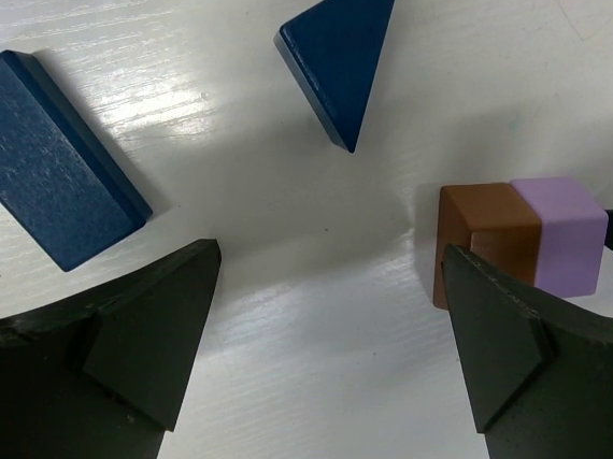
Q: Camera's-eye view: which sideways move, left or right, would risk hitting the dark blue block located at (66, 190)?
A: Left
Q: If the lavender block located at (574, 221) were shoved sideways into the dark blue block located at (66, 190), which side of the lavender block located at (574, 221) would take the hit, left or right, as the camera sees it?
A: Left
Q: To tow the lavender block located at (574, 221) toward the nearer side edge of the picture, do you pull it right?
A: Yes
